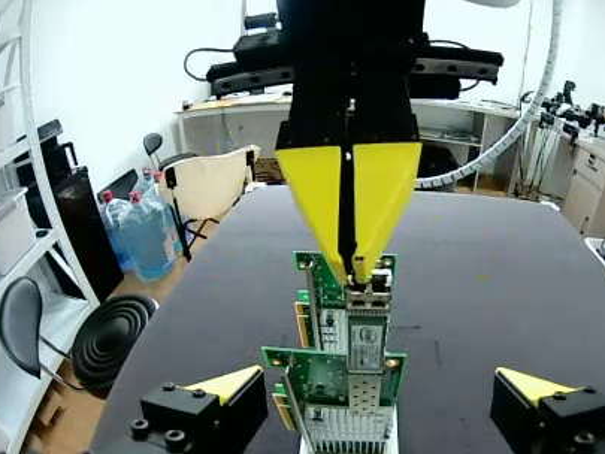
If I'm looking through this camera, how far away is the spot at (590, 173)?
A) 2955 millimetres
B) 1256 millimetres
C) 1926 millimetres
B
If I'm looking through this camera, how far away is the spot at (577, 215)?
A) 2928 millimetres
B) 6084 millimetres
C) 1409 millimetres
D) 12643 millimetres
C
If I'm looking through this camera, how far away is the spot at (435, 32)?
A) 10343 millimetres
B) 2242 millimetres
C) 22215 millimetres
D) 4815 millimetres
B
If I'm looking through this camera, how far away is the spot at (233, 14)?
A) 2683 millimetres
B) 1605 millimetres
A
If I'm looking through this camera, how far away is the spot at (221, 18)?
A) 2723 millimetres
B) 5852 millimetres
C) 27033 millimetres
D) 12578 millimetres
A
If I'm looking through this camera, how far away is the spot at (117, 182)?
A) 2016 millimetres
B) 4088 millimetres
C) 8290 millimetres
A
